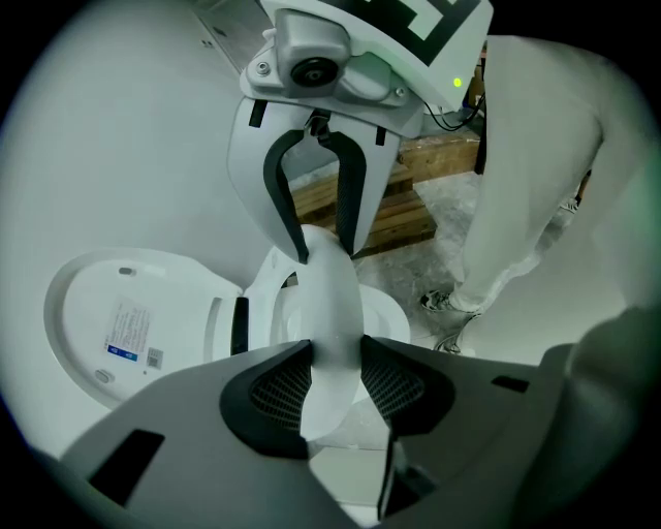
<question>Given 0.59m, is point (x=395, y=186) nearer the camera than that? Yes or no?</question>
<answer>No</answer>
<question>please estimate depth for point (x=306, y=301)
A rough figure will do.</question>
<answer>10cm</answer>
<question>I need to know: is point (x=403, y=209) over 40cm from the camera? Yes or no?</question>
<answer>Yes</answer>
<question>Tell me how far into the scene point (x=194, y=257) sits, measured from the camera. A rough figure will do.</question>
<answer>50cm</answer>
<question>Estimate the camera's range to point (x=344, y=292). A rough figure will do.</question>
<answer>10cm</answer>
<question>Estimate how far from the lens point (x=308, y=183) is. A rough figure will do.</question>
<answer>121cm</answer>
